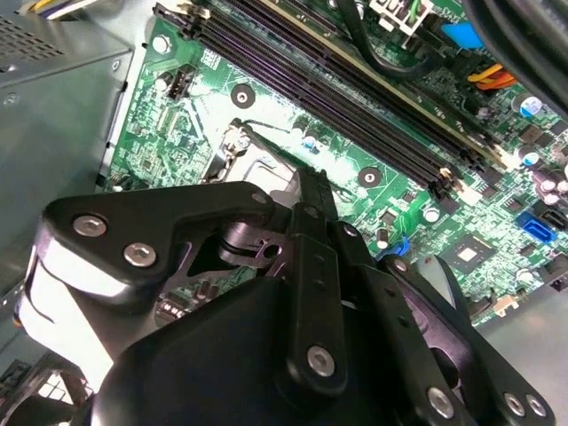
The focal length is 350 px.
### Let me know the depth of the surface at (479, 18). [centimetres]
9.0

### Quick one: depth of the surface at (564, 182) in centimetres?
15.3

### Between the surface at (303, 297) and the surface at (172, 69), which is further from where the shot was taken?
surface at (172, 69)

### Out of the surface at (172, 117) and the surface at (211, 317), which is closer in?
surface at (211, 317)

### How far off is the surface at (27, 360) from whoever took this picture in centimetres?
16.5

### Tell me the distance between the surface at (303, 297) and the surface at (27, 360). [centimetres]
16.3

